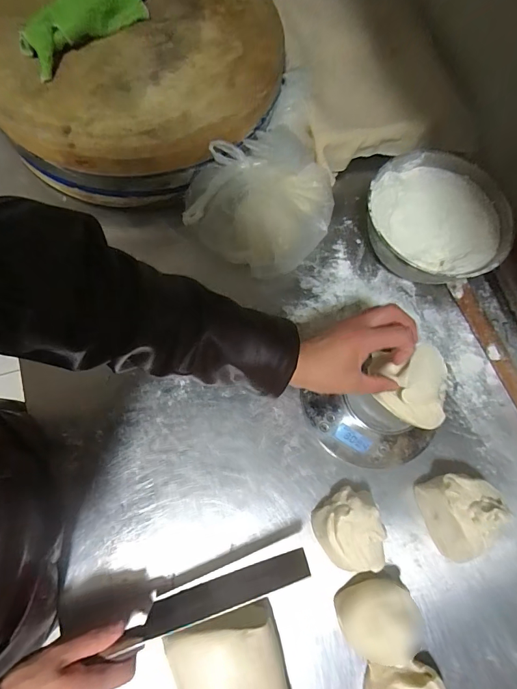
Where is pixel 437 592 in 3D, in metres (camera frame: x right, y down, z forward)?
(0.223, 0.311, 0.474)

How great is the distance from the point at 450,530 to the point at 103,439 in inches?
17.88

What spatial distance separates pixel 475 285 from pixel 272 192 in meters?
0.350

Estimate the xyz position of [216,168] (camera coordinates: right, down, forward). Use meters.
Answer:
(-0.058, -0.241, 0.532)

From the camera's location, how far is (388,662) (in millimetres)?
414

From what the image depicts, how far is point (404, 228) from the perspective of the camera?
595 millimetres

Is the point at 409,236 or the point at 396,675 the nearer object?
the point at 396,675

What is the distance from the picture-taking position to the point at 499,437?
539 mm

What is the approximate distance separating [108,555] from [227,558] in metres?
0.147

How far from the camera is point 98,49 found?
0.539 m

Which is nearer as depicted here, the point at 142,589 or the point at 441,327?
the point at 142,589

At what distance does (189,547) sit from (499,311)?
56.5 centimetres

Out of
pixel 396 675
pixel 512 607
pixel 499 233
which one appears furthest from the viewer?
pixel 499 233

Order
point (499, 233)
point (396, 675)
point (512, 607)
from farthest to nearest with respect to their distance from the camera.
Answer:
point (499, 233), point (512, 607), point (396, 675)

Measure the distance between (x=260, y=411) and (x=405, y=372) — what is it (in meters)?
0.204

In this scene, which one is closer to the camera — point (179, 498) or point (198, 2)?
point (179, 498)

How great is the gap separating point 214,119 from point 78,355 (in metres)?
0.389

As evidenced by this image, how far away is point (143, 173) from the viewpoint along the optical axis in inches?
21.11

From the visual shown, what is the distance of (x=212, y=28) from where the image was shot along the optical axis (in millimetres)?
573

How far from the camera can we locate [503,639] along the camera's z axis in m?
0.457

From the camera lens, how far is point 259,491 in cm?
49.9

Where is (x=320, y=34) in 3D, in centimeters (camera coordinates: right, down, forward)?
(10.6, -53.1, 67.2)

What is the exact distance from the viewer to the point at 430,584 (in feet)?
1.566
